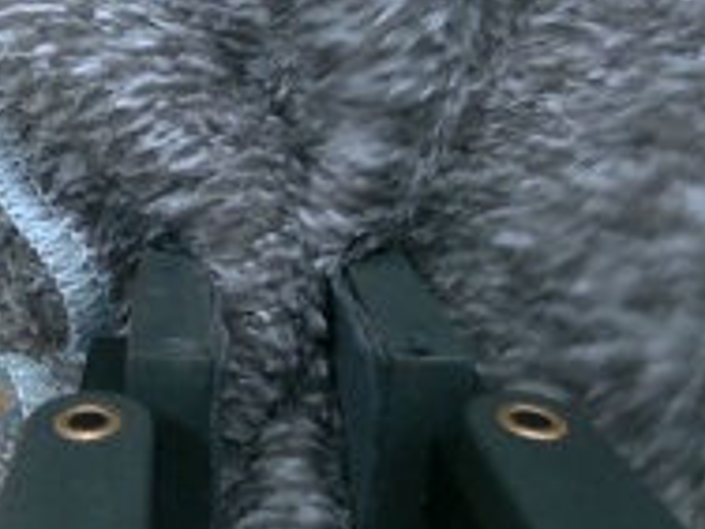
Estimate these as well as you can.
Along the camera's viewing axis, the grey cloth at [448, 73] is 10 cm out.
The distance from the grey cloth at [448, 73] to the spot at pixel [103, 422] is 6 cm.
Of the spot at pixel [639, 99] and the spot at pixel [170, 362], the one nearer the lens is the spot at pixel [170, 362].
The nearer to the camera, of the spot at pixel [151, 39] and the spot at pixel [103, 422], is the spot at pixel [103, 422].
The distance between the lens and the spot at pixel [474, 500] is 7 cm.
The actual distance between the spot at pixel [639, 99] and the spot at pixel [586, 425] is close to 4 cm.
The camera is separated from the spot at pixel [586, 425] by 8 cm.
